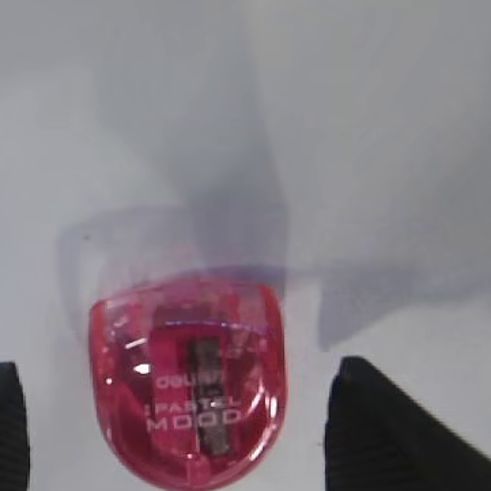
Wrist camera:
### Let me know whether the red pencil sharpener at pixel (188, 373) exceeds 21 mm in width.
yes

